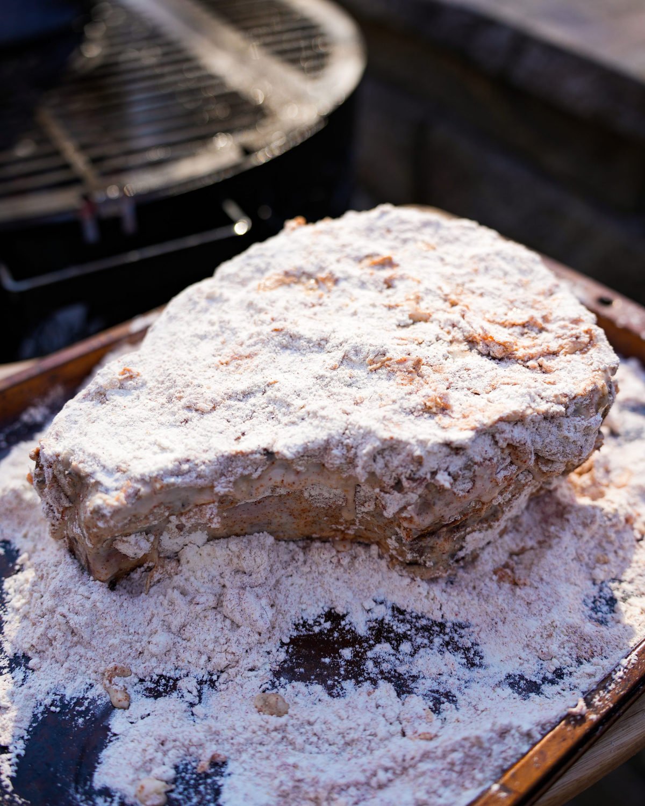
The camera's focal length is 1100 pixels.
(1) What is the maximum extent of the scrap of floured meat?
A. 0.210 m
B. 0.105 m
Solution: A.
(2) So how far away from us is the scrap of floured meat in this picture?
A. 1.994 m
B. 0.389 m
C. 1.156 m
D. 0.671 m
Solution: B.
